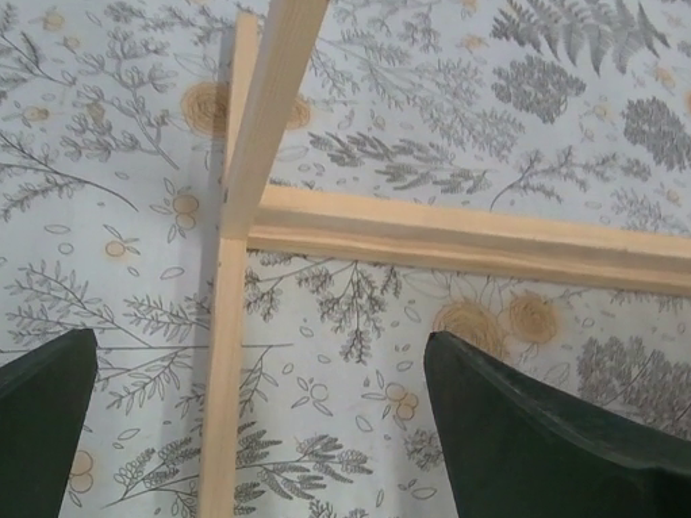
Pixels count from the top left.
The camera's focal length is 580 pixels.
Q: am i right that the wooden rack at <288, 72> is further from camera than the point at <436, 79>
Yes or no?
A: No
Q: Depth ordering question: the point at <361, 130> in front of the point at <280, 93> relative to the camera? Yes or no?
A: No
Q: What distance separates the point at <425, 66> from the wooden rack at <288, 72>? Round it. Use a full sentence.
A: As the crow flies, the point at <425, 66> to the wooden rack at <288, 72> is 9 inches.
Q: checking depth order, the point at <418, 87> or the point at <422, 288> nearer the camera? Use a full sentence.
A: The point at <418, 87> and the point at <422, 288> differ in depth, and the closer of them is the point at <422, 288>.
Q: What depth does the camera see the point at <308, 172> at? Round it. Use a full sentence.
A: The point at <308, 172> appears at a camera distance of 12 inches.
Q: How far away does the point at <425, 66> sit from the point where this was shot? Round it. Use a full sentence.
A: In this image, the depth of the point at <425, 66> is roughly 15 inches.
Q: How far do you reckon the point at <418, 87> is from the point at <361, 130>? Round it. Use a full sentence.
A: The vector from the point at <418, 87> to the point at <361, 130> has a length of 2 inches.
